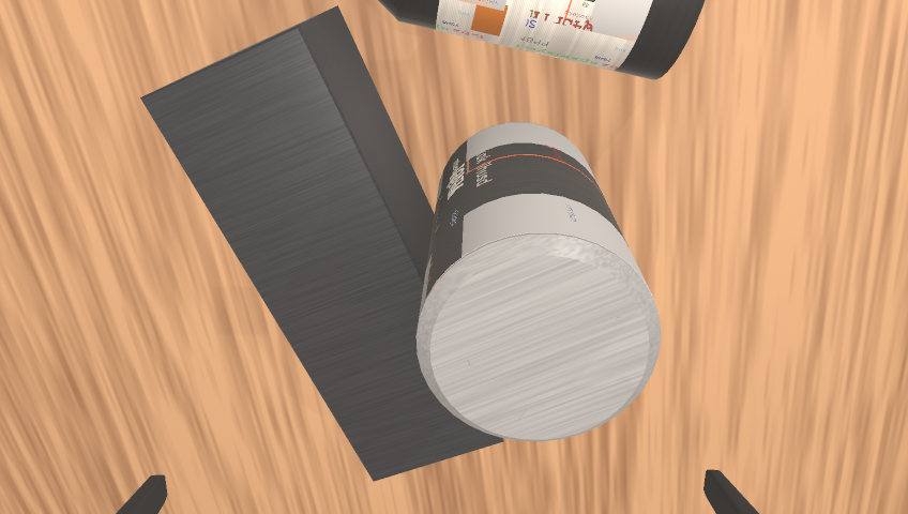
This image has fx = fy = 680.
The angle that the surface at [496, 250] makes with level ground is 45°.
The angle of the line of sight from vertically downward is 25°.
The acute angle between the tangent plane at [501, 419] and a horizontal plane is 0°.
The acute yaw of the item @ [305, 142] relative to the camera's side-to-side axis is 67°.
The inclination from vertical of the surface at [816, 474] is 90°.
